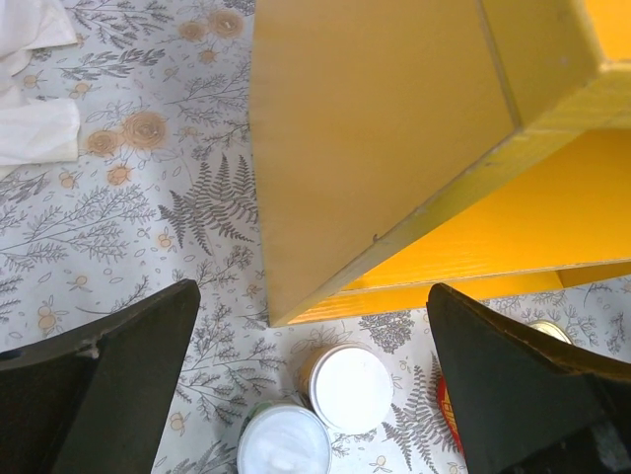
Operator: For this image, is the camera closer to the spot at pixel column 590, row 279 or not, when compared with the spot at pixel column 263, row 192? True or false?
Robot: False
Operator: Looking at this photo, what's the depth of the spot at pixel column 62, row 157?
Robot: 13.7 in
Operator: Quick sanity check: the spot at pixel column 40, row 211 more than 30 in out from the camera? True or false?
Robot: False
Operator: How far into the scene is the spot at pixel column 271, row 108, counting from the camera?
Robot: 10.1 in
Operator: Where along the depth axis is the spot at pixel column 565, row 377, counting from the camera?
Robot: 2.6 in
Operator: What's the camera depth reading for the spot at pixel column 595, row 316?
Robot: 17.6 in
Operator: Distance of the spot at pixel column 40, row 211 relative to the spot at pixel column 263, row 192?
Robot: 8.2 in
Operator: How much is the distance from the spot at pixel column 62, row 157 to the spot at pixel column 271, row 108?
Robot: 8.8 in
